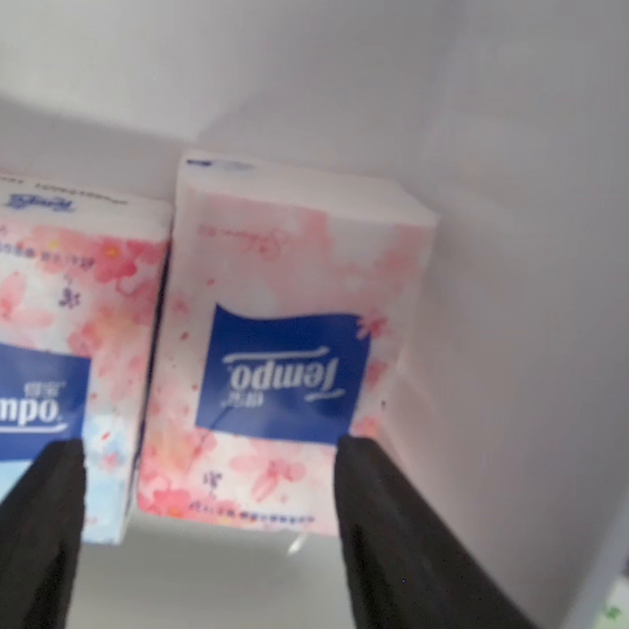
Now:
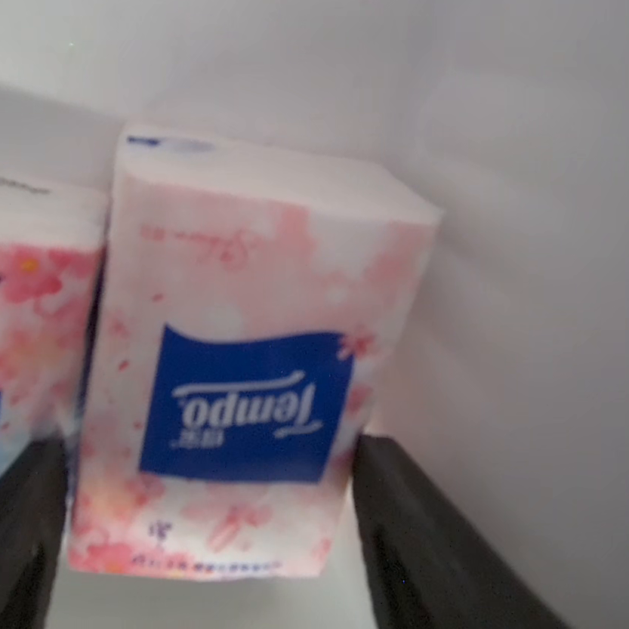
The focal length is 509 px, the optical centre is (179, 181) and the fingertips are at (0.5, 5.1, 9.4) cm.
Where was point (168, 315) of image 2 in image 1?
[218, 296]
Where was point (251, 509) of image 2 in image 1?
[287, 465]
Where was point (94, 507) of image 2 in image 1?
[159, 457]
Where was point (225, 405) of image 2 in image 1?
[264, 371]
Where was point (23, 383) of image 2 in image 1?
[108, 354]
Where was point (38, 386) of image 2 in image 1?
[119, 360]
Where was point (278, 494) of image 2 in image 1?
[309, 454]
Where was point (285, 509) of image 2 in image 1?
[315, 467]
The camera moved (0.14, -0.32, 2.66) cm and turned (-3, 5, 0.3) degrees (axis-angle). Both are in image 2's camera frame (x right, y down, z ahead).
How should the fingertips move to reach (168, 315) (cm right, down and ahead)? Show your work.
Match in image 1: (218, 296)
Lens distortion: small
Corrected for the turn = (218, 296) rotated by (3, -5, -0.3) degrees = (174, 268)
Shift in y = 268 - 315 = -47 px
Pixels from centre = 268 - 181 = 87 px
Depth = (focal length · move down - pixels from centre · move ahead) / shift = (509 · (-0.32) - 87 · 2.66) / (-47) = (-162.88 - 231.42) / (-47) = -394.3 / (-47) = 8.4 cm
Right of the camera = (x - centre x) · depth / focal length = (168 - 179) · 8.4 / 509 = -0.2 cm
Down from the camera = (y - centre y) · depth / focal length = (315 - 181) · 8.4 / 509 = 2.2 cm
Offset = (right, down, depth) - fingertips = (-0.2, 2.2, 8.4) - (0.5, 5.1, 9.4) = (-0.7, -2.9, -1.0) cm
If I closed now, would that point be between the fingertips? no
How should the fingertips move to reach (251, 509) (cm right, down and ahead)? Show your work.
Match in image 1: (287, 465)
Lens distortion: small
Corrected for the turn = (287, 465) rotated by (3, -5, -0.3) degrees = (240, 427)
Shift in y = 427 - 509 = -82 px
Pixels from centre = 427 - 181 = 246 px
Depth = (focal length · move down - pixels from centre · move ahead) / shift = (509 · (-0.32) - 246 · 2.66) / (-82) = (-162.88 - 654.36) / (-82) = -817.24 / (-82) = 10.0 cm
Right of the camera ≈ 1.4 cm
Down from the camera ≈ 6.0 cm
Offset = (right, down, depth) - fingertips = (1.4, 6.0, 10.0) - (0.5, 5.1, 9.4) = (0.9, 0.9, 0.6) cm
If I closed now, would that point be between the fingertips? maybe
